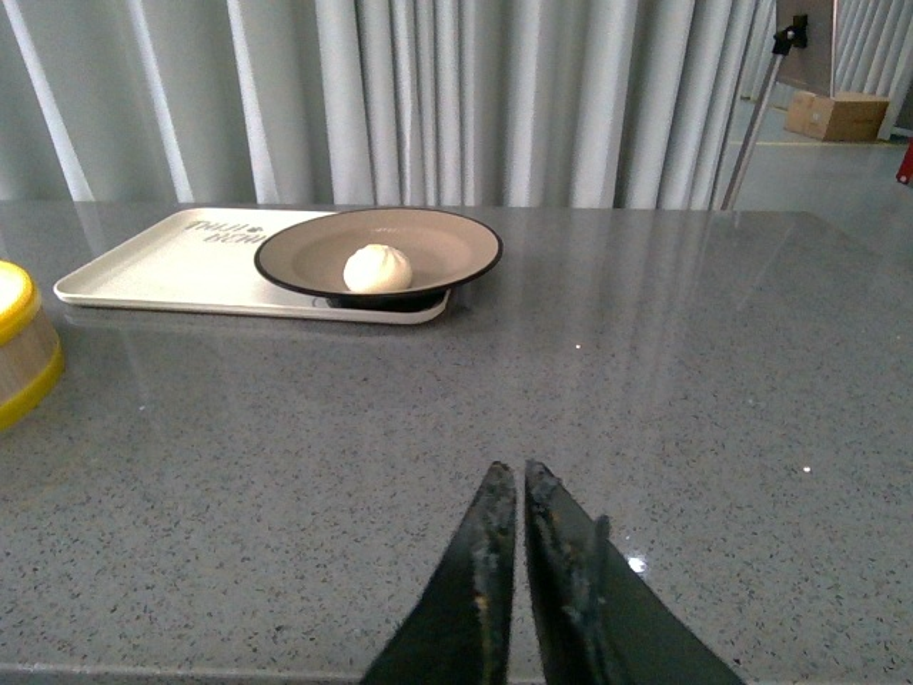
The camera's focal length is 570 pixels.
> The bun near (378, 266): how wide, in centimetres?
6 cm
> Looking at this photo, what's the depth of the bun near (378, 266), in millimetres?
466 mm
